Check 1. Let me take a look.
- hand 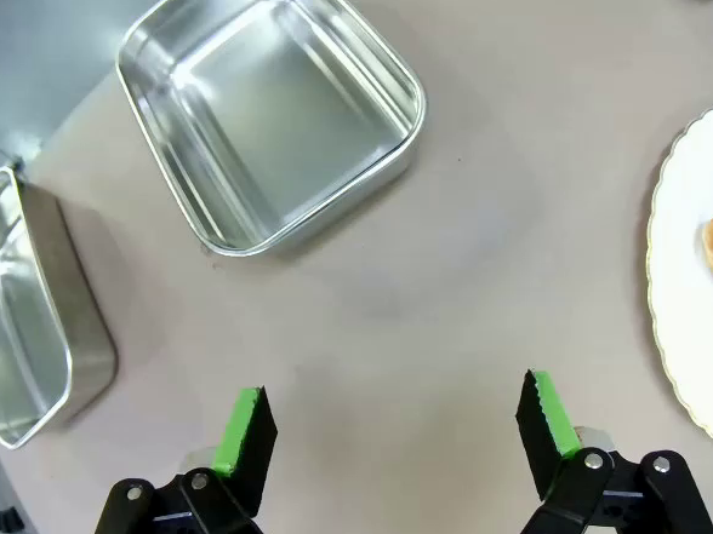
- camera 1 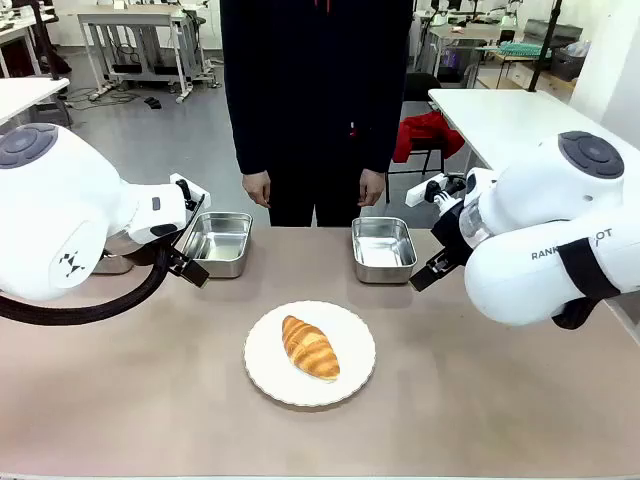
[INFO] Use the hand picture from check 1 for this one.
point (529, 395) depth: 5.0 inches
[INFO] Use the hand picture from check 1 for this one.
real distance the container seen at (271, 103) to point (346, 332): 5.9 inches
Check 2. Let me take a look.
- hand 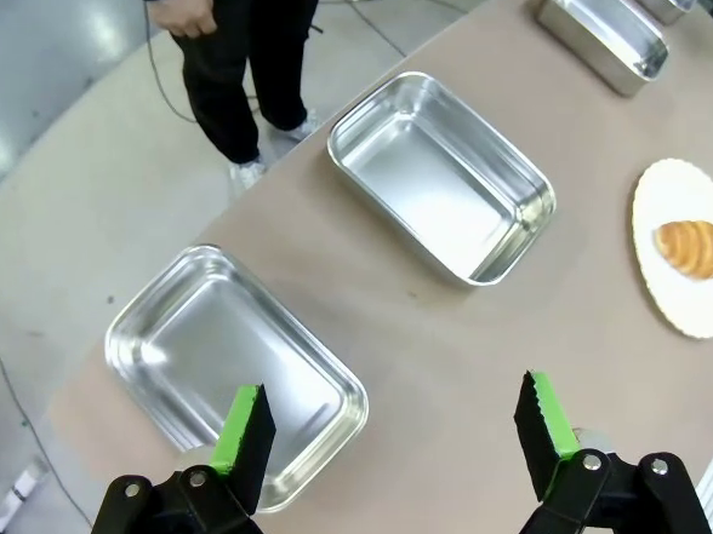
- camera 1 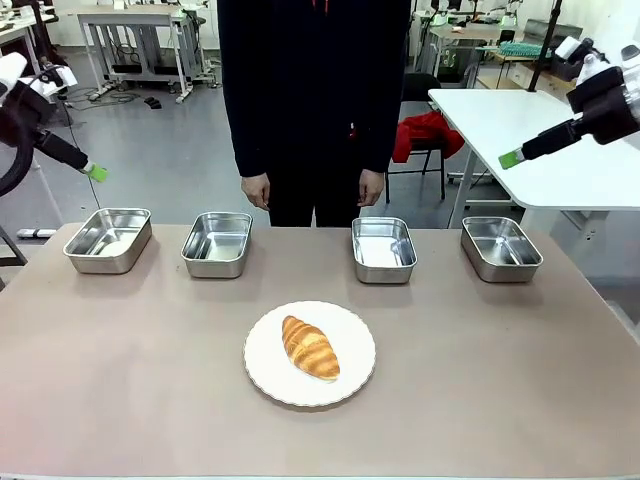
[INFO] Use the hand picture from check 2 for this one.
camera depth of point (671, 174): 17.3 inches
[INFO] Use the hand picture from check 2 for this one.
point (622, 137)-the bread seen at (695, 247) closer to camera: the bread seen at (695, 247)
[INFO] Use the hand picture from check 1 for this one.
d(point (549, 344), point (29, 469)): 16.5 inches
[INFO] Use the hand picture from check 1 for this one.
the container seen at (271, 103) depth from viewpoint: 10.4 inches
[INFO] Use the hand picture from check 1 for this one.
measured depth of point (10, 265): 11.7 inches
